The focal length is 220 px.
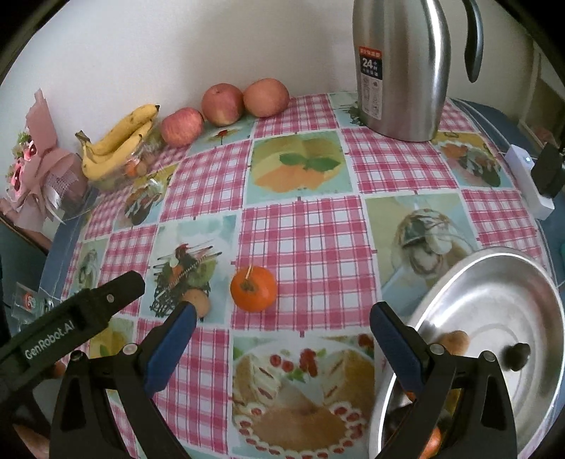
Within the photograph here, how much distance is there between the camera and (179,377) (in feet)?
0.518

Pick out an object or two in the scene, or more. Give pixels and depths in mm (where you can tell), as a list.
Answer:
- steel bowl [494,282]
- steel thermos [399,67]
- orange tangerine [253,288]: 153 mm
- small brown fruit [198,300]: 170 mm
- white power strip [526,177]

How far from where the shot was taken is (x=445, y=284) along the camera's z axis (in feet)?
0.379

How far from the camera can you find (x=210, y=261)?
207mm

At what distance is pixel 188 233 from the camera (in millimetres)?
232

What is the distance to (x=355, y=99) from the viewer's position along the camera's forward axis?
11.52 inches

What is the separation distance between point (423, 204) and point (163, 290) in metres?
0.285

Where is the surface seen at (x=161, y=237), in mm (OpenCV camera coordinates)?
(-149, -7, 240)

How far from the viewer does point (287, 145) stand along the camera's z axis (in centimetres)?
25.8

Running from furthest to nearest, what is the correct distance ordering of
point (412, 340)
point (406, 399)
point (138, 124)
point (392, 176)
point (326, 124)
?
point (138, 124)
point (326, 124)
point (392, 176)
point (406, 399)
point (412, 340)

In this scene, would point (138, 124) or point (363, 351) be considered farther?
point (138, 124)

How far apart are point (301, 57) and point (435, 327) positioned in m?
0.411

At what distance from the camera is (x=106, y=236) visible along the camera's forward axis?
0.918 feet

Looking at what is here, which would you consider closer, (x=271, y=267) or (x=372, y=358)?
(x=372, y=358)

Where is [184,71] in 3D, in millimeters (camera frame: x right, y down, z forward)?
(-177, -310, 271)

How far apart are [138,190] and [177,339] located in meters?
0.328

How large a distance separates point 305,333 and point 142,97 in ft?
1.607

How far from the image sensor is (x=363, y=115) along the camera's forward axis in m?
0.246
